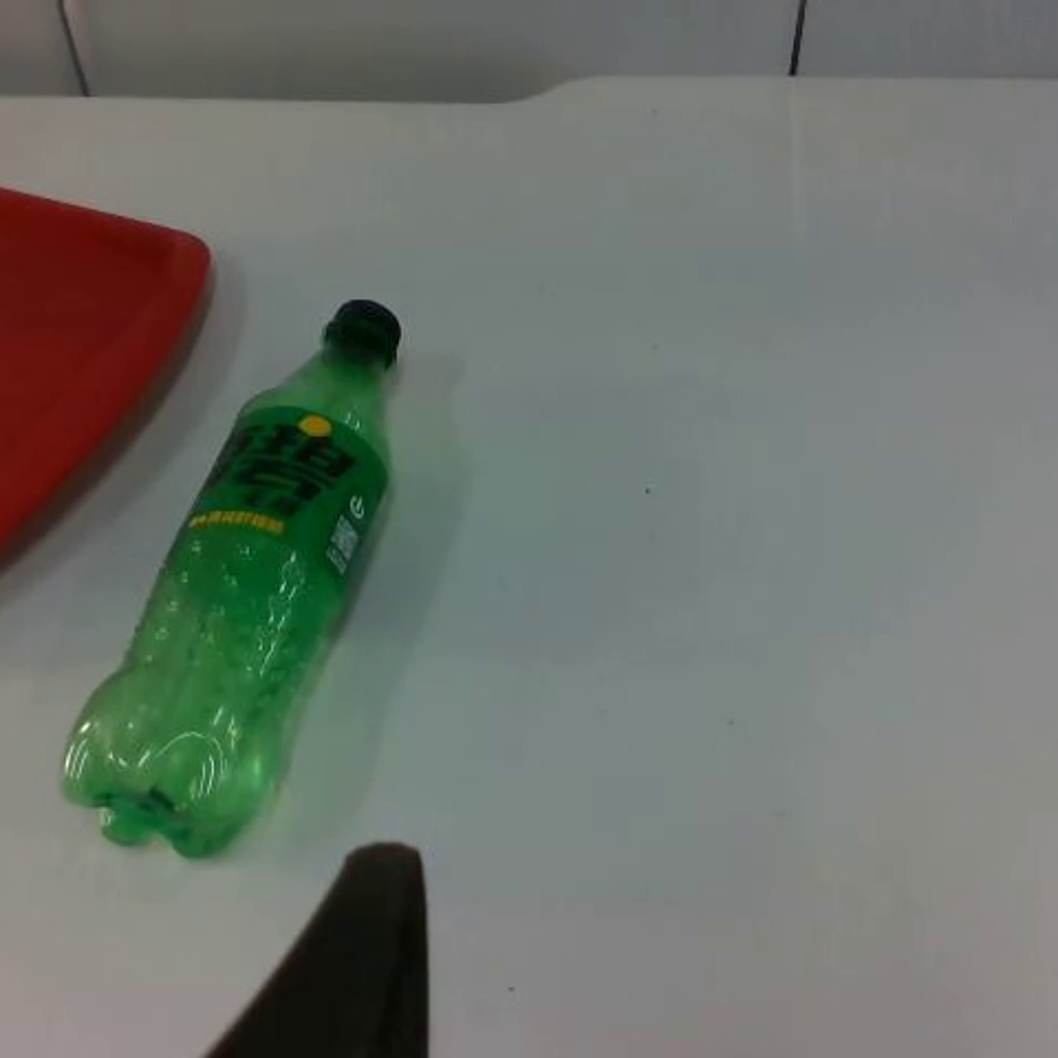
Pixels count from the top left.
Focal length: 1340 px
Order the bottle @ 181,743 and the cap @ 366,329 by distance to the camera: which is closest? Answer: The bottle is nearer the lens.
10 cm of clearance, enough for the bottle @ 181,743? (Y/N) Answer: Y
